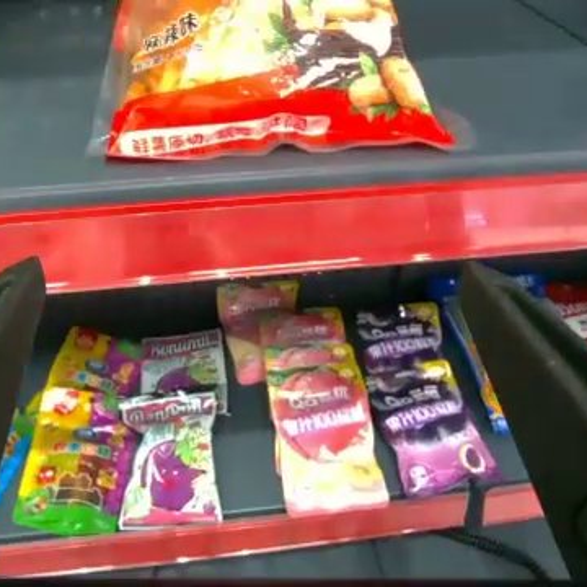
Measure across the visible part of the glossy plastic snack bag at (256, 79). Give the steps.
Physical size ≈ 15.8 cm
Opposite edges: (113, 79), (419, 79)
Size in pixels = 419 - 113 = 306 px
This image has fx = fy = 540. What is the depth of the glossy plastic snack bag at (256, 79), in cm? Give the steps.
Depth = focal length · physical size / size in pixels = 540 · 15.8 / 306 = 27.9 cm
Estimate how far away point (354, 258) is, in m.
0.270
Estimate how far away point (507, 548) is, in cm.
92.1
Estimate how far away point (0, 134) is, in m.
0.295
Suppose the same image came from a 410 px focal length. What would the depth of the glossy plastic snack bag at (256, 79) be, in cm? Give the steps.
Depth = focal length · physical size / size in pixels = 410 · 15.8 / 306 = 21.2 cm
